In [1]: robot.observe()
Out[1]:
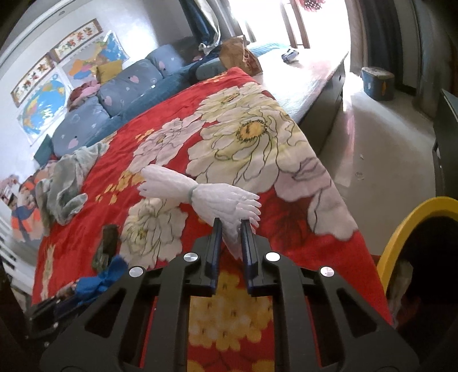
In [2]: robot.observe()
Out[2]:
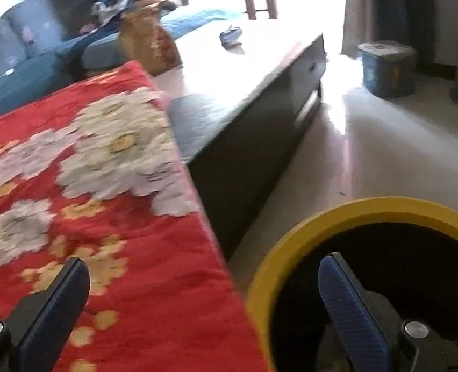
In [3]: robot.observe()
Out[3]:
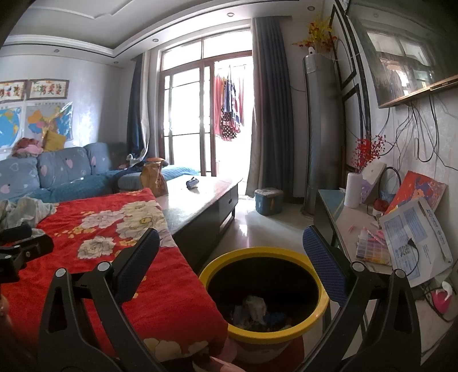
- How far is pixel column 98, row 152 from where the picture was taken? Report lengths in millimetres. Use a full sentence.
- The camera is separated from pixel column 98, row 152 by 2373 millimetres.
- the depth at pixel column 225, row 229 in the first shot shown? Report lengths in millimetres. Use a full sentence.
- The distance from the camera to pixel column 225, row 229 in the first shot shown comes out to 117 millimetres.
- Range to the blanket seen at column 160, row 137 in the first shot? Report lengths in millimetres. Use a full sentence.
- The blanket seen at column 160, row 137 in the first shot is at a depth of 324 millimetres.
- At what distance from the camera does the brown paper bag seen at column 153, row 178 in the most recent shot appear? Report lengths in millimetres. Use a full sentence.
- The brown paper bag seen at column 153, row 178 in the most recent shot appears at a camera distance of 1169 millimetres.
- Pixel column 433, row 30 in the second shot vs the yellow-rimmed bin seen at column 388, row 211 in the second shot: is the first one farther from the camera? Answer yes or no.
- yes
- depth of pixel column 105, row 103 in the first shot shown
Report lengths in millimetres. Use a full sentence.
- As far as I can tell, pixel column 105, row 103 in the first shot shown is 1778 millimetres from the camera.
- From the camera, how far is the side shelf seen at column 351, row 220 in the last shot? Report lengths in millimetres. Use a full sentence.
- Along the camera's viewing axis, the side shelf seen at column 351, row 220 in the last shot is 692 millimetres out.
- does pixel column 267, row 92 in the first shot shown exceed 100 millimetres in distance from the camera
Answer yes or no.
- yes
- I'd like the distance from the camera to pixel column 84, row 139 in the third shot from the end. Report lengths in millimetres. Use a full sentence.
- Pixel column 84, row 139 in the third shot from the end sits 1671 millimetres from the camera.
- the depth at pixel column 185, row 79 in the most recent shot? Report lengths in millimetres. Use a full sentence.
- The distance from the camera to pixel column 185, row 79 in the most recent shot comes out to 2544 millimetres.
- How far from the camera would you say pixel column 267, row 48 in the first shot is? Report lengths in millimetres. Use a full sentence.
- The camera is separated from pixel column 267, row 48 in the first shot by 1380 millimetres.
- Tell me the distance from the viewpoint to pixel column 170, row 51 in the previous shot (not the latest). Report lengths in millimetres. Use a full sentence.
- From where the picture was taken, pixel column 170, row 51 in the previous shot (not the latest) is about 1098 millimetres away.
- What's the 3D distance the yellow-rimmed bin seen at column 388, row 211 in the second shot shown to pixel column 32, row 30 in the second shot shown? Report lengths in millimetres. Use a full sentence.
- In the real scene, the yellow-rimmed bin seen at column 388, row 211 in the second shot shown and pixel column 32, row 30 in the second shot shown are separated by 3022 millimetres, point to point.
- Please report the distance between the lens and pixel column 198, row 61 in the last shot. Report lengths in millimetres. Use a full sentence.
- Looking through the camera, pixel column 198, row 61 in the last shot is about 2345 millimetres away.
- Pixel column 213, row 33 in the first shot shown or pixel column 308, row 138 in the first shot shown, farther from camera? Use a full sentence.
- Between pixel column 213, row 33 in the first shot shown and pixel column 308, row 138 in the first shot shown, the object deeper in the scene is pixel column 213, row 33 in the first shot shown.
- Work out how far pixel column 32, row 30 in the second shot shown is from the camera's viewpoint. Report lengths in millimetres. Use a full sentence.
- Measured from the camera, pixel column 32, row 30 in the second shot shown is 2274 millimetres away.
